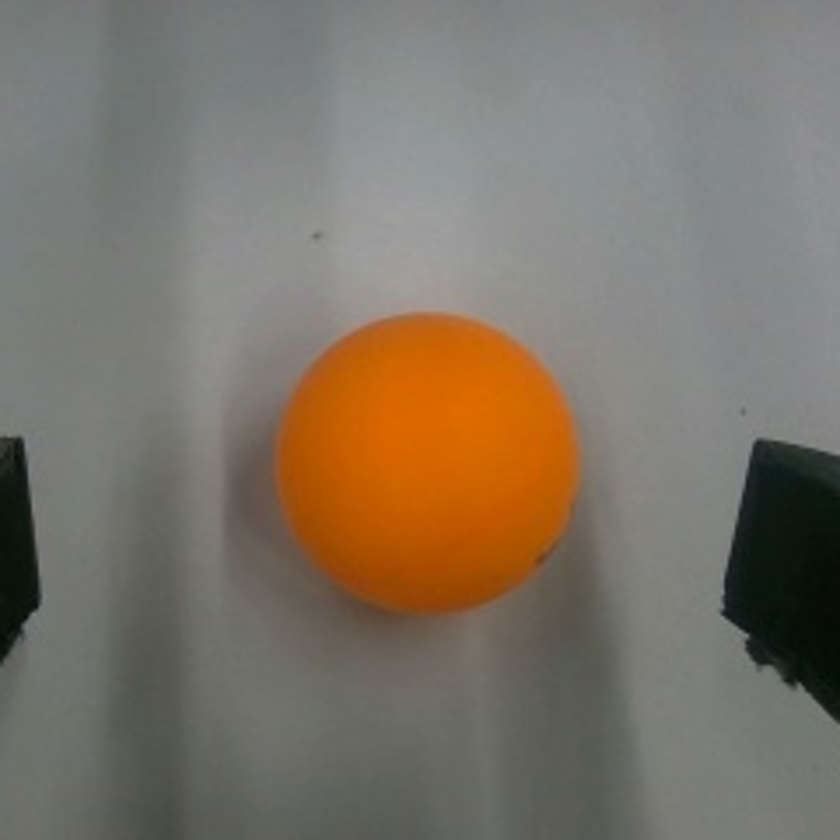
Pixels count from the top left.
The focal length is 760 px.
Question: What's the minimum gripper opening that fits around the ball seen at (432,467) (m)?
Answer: 0.038 m.

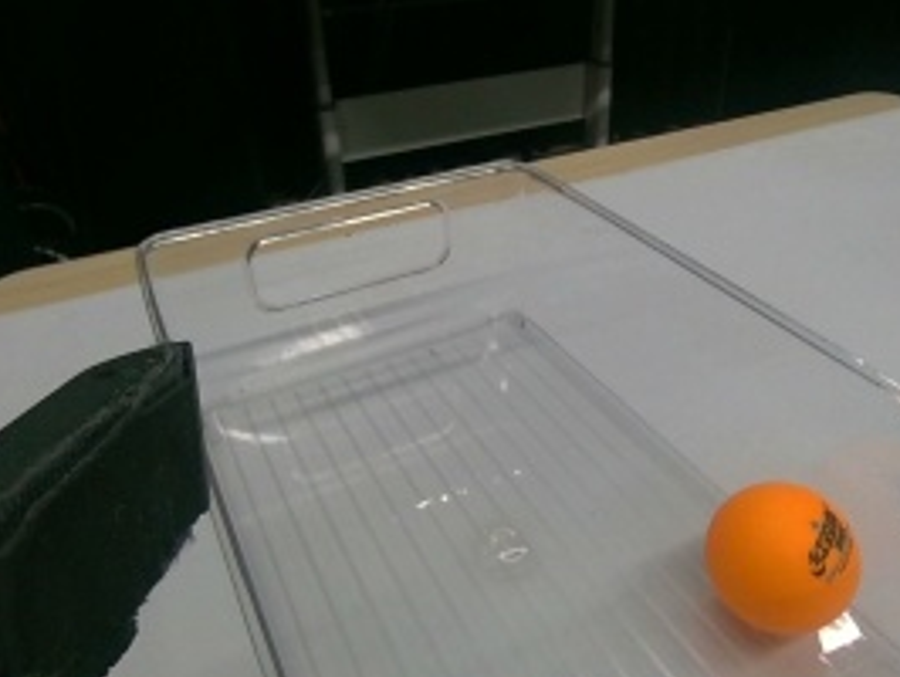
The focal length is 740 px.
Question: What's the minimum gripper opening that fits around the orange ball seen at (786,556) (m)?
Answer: 0.039 m.

